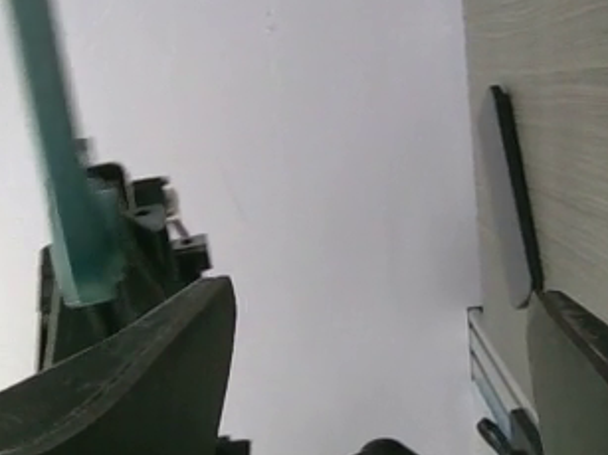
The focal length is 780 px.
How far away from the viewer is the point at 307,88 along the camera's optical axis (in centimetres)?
70.7

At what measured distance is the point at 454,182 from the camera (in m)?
0.718

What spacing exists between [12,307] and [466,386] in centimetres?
43.8

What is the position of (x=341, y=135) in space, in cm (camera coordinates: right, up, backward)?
(3.6, 8.5, -71.4)

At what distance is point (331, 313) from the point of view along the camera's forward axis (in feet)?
2.450

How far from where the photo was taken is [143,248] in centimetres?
33.5

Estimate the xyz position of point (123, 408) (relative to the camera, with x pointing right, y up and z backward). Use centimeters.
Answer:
(-2.1, -2.2, -9.6)

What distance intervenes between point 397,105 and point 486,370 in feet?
0.845

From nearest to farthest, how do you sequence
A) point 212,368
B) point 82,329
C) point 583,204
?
point 212,368, point 82,329, point 583,204

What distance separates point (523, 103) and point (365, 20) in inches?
10.19

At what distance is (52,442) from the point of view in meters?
0.078

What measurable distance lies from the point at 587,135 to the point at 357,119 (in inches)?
14.45

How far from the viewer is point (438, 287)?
2.424 ft

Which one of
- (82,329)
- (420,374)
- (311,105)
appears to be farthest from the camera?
(420,374)

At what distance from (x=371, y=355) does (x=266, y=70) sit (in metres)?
0.288

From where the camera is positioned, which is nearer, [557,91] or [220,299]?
[220,299]

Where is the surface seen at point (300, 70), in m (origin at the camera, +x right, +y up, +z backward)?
(-0.002, 0.142, -0.704)

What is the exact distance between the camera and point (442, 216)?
72.5cm

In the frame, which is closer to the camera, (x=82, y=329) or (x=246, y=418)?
(x=82, y=329)

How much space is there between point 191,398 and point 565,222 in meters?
0.328

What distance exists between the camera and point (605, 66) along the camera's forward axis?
32.4cm

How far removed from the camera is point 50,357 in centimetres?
32.0

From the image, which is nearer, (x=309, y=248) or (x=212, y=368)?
(x=212, y=368)
